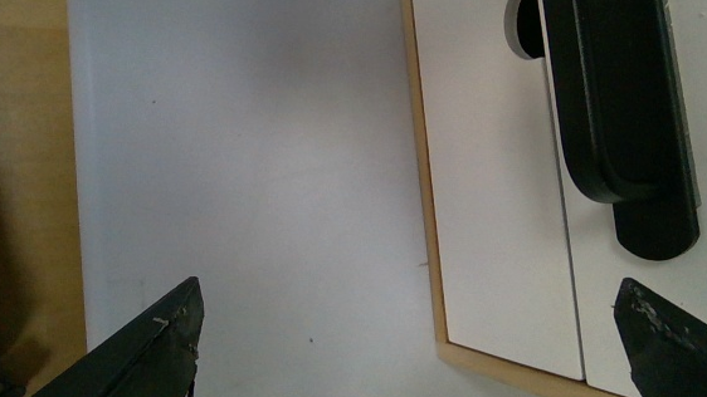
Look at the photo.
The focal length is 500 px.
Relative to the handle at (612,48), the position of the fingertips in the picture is lower.
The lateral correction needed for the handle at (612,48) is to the right.
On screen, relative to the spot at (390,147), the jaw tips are lower.
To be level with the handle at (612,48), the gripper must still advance 4 in.
